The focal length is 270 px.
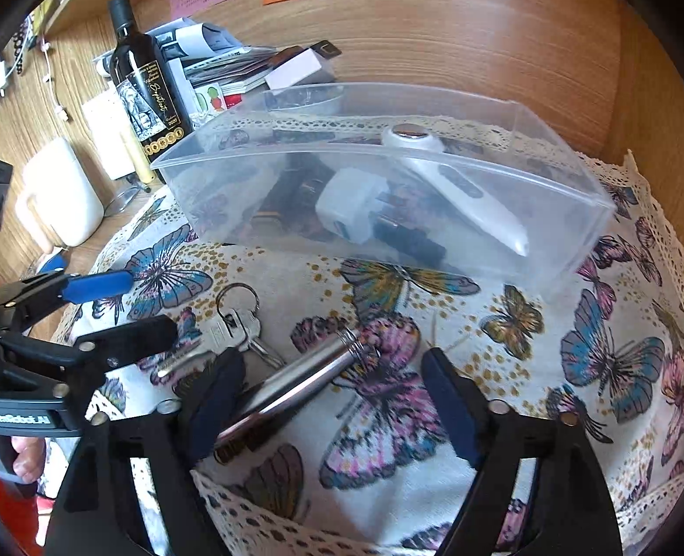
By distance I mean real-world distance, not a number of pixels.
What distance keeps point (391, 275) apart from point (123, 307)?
0.19m

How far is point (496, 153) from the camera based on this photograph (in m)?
0.24

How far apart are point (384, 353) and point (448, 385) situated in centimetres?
4.2

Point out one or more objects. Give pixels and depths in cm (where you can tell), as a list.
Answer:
- white jug (59,199)
- white plug (349,208): 12.7 cm
- clear plastic bin (426,124)
- dark wine bottle (142,81)
- silver metal tube (296,387): 10.1 cm

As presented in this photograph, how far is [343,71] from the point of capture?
0.30 m

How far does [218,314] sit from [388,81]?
35.6 cm

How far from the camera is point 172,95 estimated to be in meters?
0.22

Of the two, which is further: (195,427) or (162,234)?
(162,234)

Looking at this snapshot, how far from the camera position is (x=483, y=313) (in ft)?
0.42

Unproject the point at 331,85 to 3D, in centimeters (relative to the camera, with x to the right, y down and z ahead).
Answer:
(-0.8, -17.7, 20.3)

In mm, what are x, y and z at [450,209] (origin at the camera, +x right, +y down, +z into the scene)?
(48, -31, 111)

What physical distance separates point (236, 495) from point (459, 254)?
158mm

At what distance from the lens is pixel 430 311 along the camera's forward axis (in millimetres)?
132

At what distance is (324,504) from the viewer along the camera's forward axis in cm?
7.9

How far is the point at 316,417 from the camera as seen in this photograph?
0.342ft

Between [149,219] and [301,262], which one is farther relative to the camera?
[149,219]

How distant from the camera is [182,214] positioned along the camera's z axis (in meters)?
0.22

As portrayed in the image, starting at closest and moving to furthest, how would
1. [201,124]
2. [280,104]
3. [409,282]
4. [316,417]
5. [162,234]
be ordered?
[316,417], [409,282], [162,234], [280,104], [201,124]
